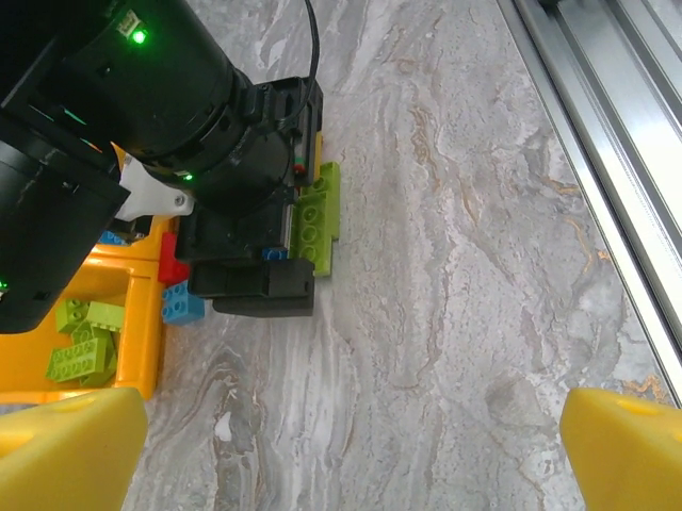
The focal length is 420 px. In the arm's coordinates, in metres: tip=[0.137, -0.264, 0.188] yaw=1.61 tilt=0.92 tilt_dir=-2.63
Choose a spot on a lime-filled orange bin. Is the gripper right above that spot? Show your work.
Lime-filled orange bin: pixel (117, 276)
Where the gripper would land: (512, 408)
Error right in the image ≈ -0.320 m
Error up in the image ≈ 0.111 m
Image right, in the arm's axes = (cos(yaw), sin(yaw)) = (cos(1.61), sin(1.61)) = (-0.039, 0.999)
Image up, in the arm's axes = (-sin(yaw), cos(yaw)) = (-0.999, -0.039)
Move = error right · image right + error up · image up = -0.320 · (-0.039, 0.999) + 0.111 · (-0.999, -0.039) = (-0.098, -0.324) m
New position = tip + move = (0.137, -0.264) + (-0.098, -0.324) = (0.039, -0.588) m
Length of the move = √((-0.098)² + (-0.324)²) = 0.338 m
Lined up (within 0.02 m)? 0.338 ≥ 0.02, so no
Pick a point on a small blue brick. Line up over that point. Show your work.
Small blue brick: pixel (183, 308)
Where the gripper would land: (512, 408)
Error right in the image ≈ -0.255 m
Error up in the image ≈ 0.079 m
Image right, in the arm's axes = (cos(yaw), sin(yaw)) = (cos(1.61), sin(1.61)) = (-0.039, 0.999)
Image up, in the arm's axes = (-sin(yaw), cos(yaw)) = (-0.999, -0.039)
Move = error right · image right + error up · image up = -0.255 · (-0.039, 0.999) + 0.079 · (-0.999, -0.039) = (-0.069, -0.258) m
New position = tip + move = (0.137, -0.264) + (-0.069, -0.258) = (0.068, -0.522) m
Length of the move = √((-0.069)² + (-0.258)²) = 0.267 m
Lined up to begin with (within 0.02 m)? 0.267 ≥ 0.02, so no
